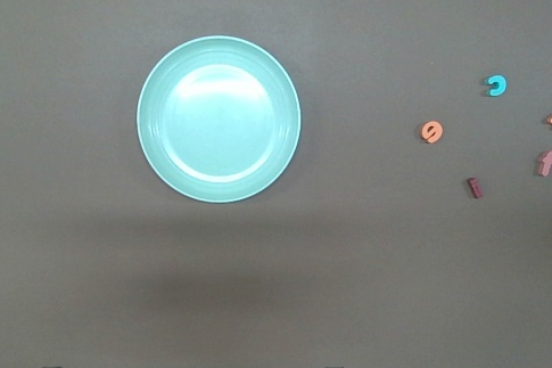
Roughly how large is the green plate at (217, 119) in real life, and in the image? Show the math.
Real size ≈ 19.6 cm
Edge pixels: (219, 37), (219, 202)
Size in pixels = 202 - 37 = 165 px
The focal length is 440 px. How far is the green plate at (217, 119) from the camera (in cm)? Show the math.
Distance from the camera = focal length * real size / size in pixels = 440 * 19.6 / 165 = 52.3 cm
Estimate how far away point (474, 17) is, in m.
0.533
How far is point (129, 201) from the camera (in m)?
0.571
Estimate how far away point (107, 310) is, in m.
0.599
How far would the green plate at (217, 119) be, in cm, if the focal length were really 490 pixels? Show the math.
Distance from the camera = focal length * real size / size in pixels = 490 * 19.6 / 165 = 58.2 cm
